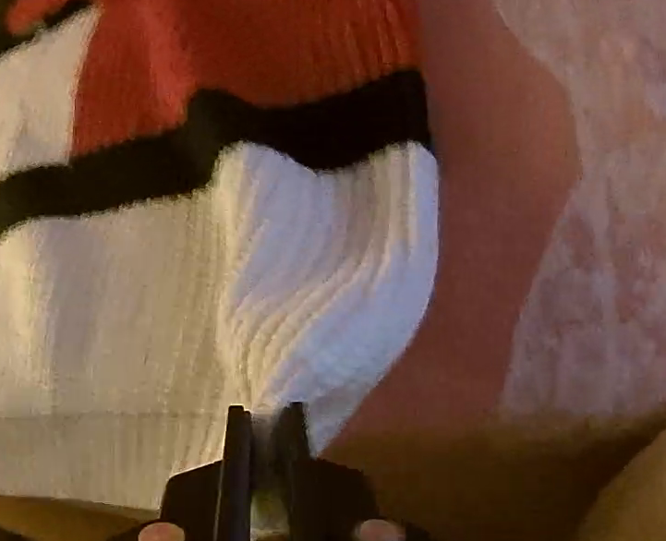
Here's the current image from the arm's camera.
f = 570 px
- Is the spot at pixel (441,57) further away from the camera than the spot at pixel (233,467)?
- yes
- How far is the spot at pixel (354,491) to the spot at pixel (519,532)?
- approx. 9.8 cm
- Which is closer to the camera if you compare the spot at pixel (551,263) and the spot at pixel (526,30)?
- the spot at pixel (551,263)
